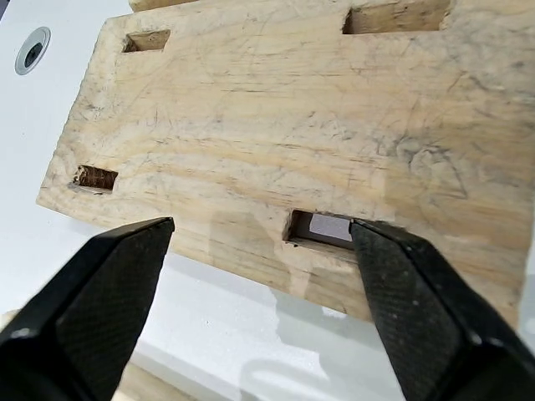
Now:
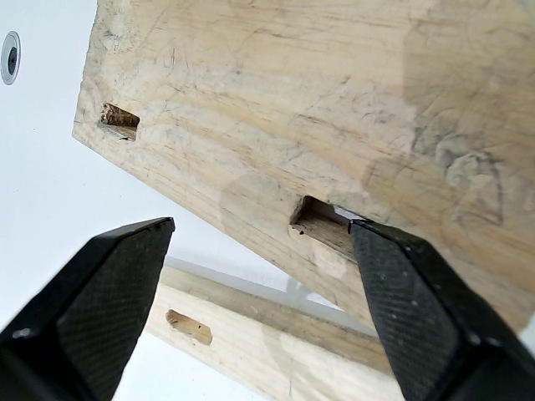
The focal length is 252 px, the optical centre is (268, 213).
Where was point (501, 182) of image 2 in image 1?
moved
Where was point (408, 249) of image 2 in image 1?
on the gripper
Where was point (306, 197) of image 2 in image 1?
moved
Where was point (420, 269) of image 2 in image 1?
on the gripper
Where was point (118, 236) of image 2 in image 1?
on the gripper
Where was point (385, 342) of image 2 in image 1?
on the gripper
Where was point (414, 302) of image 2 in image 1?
on the gripper
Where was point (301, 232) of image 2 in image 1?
moved
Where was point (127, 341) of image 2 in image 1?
on the gripper
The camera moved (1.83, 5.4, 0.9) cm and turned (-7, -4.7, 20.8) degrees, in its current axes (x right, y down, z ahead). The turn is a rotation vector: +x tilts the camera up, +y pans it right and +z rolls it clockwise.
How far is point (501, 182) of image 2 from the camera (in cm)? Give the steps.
Same point in image 1: it moved, so can't triangulate
Depth by eye ~ 7.5 cm
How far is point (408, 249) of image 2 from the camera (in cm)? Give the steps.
Same point in image 1: it moves with the camera, so can't triangulate
Depth by eye ~ 6.6 cm
